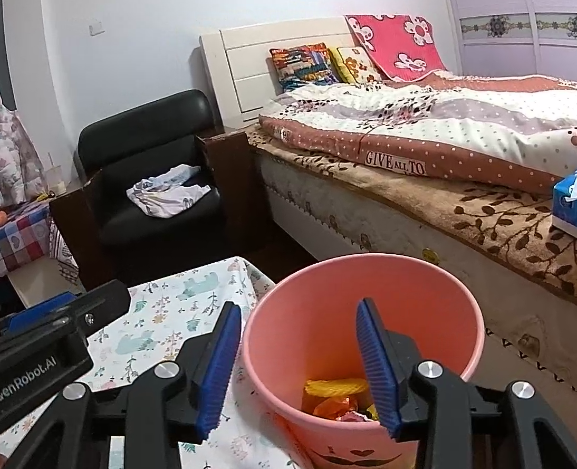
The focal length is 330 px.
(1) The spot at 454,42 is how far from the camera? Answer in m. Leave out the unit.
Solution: 2.370
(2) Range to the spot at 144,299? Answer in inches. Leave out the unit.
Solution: 17.5
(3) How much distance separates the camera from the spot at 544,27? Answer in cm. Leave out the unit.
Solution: 151.3
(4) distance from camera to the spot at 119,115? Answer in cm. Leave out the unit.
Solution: 161.3
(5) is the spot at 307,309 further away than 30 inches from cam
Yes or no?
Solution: No
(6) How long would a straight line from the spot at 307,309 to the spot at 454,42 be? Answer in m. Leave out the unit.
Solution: 3.144
